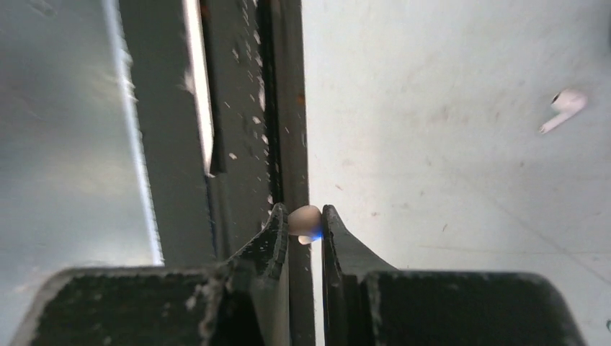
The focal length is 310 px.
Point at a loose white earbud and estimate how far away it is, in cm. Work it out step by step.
Pixel: (564, 107)
Endpoints: (552, 100), (567, 120)
Span in pixels = √((567 − 552)² + (120 − 100)²) = 25 px
Physical span ≈ 1.8 cm
Distance from the camera = focal length × physical span ÷ span in pixels = 310 × 1.8 ÷ 25 = 22.3 cm
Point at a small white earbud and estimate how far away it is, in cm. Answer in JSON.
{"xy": [304, 218], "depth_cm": 13.7}
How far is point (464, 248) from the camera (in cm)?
26.2
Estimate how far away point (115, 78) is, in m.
0.268
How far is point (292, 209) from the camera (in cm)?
28.2
